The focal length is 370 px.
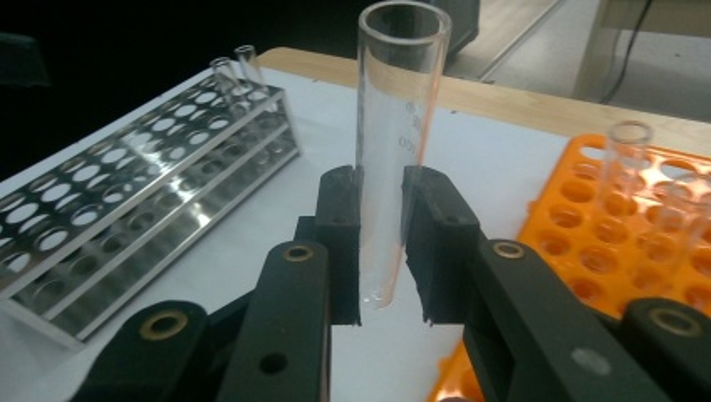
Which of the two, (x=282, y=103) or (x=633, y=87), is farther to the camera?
(x=633, y=87)

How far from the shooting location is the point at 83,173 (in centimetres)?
27.4

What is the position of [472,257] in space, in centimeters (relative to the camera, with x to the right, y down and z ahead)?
(2.5, 1.2, 7.8)

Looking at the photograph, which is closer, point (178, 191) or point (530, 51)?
point (178, 191)

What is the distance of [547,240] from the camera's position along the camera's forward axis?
203 mm

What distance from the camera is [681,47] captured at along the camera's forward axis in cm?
165.6

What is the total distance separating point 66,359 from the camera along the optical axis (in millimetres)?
249

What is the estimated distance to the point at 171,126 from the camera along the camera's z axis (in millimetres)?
304

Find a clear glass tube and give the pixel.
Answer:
(394, 158)

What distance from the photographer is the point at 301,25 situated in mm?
1227

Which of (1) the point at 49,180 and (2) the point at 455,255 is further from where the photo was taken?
(1) the point at 49,180

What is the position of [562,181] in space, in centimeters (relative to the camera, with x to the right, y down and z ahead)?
(13.1, -1.2, 22.9)

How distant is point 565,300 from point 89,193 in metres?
0.297

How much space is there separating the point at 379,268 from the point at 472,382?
95mm

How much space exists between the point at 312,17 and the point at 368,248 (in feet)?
4.412

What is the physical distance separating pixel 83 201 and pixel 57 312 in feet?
0.241

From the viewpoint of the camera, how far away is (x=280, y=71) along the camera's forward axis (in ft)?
1.722

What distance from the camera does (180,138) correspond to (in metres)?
0.290
